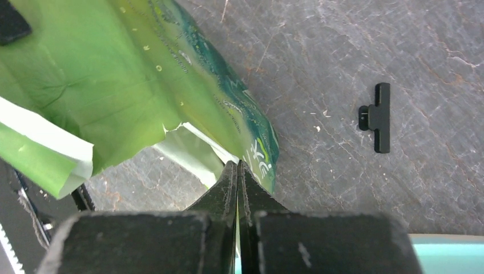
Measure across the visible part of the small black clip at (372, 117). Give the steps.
True size ≈ 4.2 cm
Edges: (358, 117), (389, 118)
Apparent size = √((389 - 358)² + (118 - 117)²) = 31 px
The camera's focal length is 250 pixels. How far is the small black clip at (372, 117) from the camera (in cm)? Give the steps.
Depth = focal length × true size / apparent size = 250 × 4.2 / 31 = 33.9 cm
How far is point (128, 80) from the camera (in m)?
0.117
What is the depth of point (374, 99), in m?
0.357
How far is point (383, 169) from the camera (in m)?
0.358
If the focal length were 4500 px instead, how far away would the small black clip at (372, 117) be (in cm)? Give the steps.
Depth = focal length × true size / apparent size = 4500 × 4.2 / 31 = 609.7 cm
